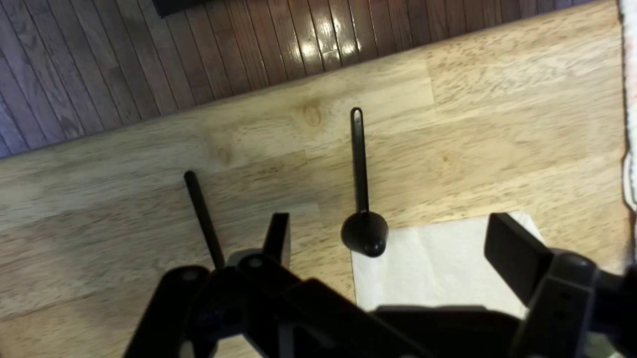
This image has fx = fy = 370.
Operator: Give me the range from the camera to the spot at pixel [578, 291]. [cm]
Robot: Looks like 9.3 centimetres.
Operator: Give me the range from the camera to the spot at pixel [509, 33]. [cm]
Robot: Looks like 25.3 centimetres.
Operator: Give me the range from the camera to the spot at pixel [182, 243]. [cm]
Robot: Looks like 27.2 centimetres.
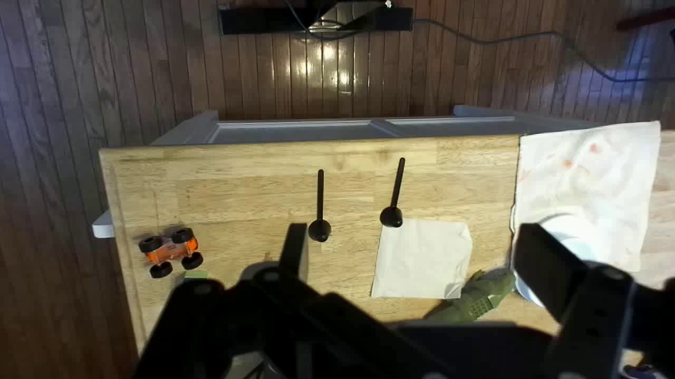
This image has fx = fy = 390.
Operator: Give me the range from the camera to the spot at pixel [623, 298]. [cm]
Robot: Looks like 10.1 centimetres.
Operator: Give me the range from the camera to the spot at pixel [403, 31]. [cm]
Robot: Looks like 141.8 centimetres.
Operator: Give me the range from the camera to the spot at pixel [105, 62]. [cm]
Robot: Looks like 127.6 centimetres.
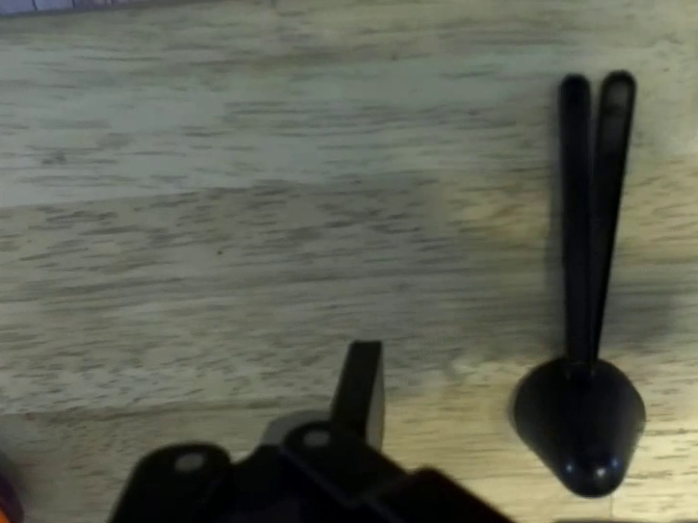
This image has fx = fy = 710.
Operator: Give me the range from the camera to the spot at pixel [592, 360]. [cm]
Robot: Looks like 19.0 centimetres.
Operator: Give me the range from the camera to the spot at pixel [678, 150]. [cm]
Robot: Looks like 16.9 centimetres.
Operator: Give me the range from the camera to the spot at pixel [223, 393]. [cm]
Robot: Looks like 21.4 centimetres.
